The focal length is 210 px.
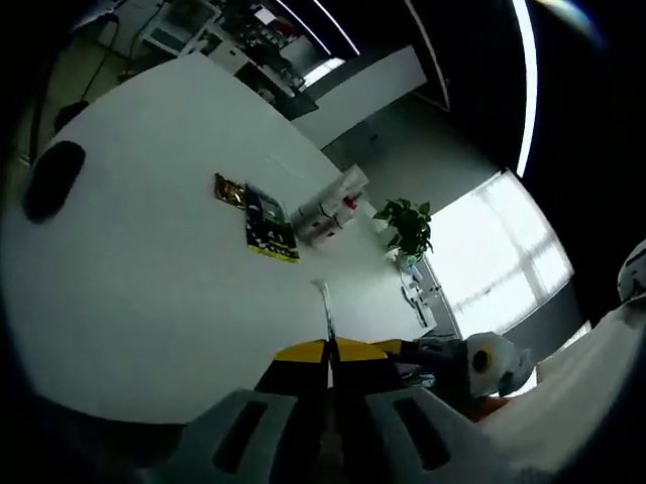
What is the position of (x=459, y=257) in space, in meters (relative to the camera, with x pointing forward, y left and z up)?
(2.227, -1.626, -0.183)

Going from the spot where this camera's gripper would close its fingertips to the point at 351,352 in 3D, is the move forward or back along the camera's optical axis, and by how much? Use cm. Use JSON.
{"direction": "back", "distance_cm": 3.9}

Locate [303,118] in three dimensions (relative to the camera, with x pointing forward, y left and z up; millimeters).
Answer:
(2525, 309, 1679)

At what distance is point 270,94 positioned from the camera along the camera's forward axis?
2322mm

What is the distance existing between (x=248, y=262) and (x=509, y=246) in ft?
9.260

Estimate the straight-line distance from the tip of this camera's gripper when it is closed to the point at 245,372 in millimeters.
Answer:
147

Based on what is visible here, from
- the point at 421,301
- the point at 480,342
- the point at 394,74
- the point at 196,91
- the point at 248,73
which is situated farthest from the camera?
the point at 394,74

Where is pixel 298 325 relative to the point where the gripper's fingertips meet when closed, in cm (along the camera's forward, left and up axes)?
(18.8, 4.1, -7.8)

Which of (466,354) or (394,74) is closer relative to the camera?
(466,354)

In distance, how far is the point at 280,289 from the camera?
323 mm

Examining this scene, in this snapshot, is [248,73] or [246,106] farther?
[248,73]

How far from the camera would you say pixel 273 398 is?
56 millimetres

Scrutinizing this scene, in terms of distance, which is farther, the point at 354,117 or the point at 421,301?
the point at 354,117

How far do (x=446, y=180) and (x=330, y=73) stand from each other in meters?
2.324

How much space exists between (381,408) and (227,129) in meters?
0.570

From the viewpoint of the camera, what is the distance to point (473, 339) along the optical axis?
17.6 centimetres

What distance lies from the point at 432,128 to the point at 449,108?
0.513 meters

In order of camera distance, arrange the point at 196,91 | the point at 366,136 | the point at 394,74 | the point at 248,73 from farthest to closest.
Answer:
the point at 366,136 → the point at 394,74 → the point at 248,73 → the point at 196,91

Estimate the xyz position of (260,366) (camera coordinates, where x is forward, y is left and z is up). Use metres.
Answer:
(0.215, 0.078, -0.148)

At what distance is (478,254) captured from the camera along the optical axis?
6.867ft

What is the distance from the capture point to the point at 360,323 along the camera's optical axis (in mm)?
489

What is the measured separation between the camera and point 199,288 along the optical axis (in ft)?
0.674

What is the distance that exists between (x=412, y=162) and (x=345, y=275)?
9.506ft

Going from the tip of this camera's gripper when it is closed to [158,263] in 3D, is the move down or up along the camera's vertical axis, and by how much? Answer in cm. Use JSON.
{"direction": "up", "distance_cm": 2.8}

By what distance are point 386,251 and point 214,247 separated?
3.638 feet

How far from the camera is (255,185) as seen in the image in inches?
16.65

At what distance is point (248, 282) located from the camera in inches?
10.87
